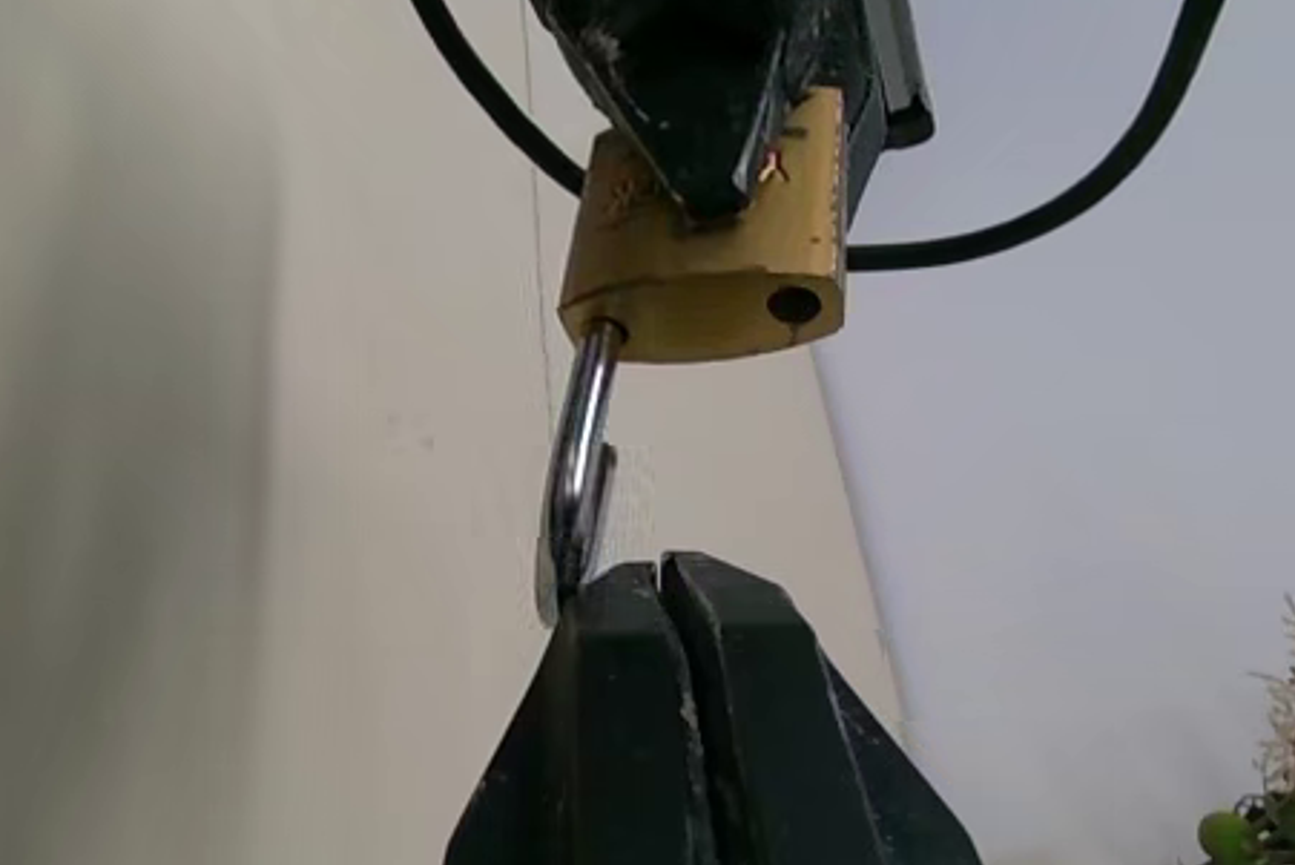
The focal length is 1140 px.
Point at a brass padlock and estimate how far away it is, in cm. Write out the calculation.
Position in the image: (745, 288)
Edges: (576, 230), (846, 223)
Size in the image = √((846 - 576)² + (230 - 223)²) = 270 px
Physical size ≈ 2.6 cm
Depth = focal length · physical size / size in the image = 1140 · 2.6 / 270 = 11.0 cm
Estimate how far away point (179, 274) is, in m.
0.31
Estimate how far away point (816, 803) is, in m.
0.06
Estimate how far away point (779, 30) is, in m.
0.10
